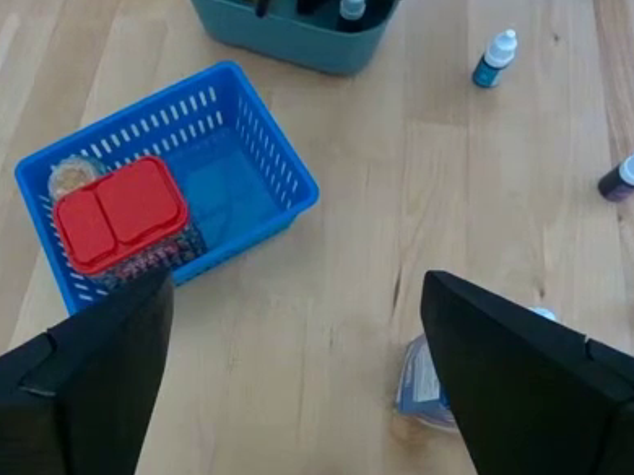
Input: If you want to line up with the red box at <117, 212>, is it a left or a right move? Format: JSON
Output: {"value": "left"}
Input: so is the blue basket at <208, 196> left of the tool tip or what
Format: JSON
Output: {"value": true}
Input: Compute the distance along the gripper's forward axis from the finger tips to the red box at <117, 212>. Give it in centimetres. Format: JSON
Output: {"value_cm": 15.6}
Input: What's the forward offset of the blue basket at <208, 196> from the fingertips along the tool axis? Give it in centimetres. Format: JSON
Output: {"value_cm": 24.4}
